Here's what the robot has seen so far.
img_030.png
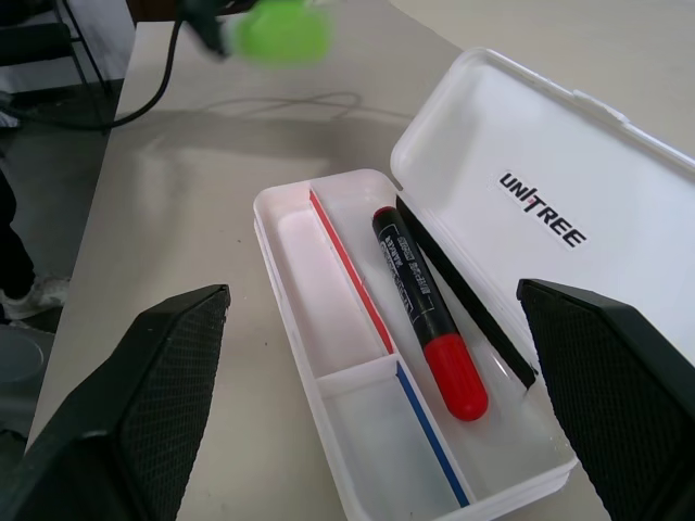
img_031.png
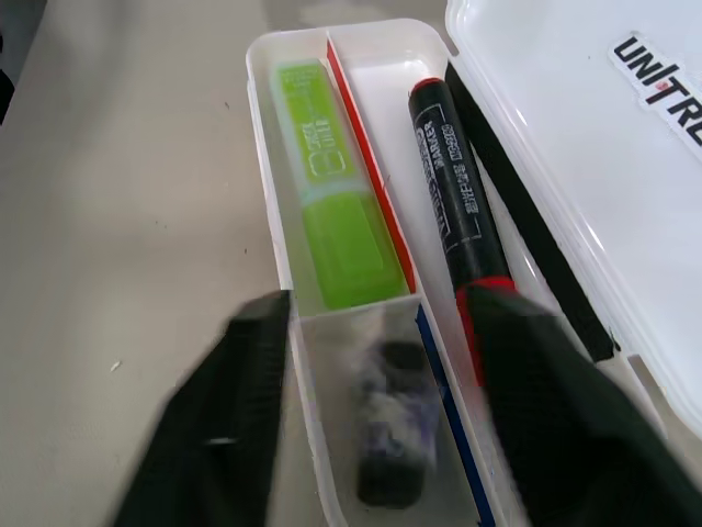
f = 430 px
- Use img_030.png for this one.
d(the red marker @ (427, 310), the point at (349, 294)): 2 inches
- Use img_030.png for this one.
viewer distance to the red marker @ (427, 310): 8 inches
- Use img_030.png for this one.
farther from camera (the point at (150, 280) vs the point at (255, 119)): The point at (255, 119)
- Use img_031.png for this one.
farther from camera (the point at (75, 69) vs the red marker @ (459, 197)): The point at (75, 69)
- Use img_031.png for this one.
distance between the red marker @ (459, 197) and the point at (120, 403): 5 inches
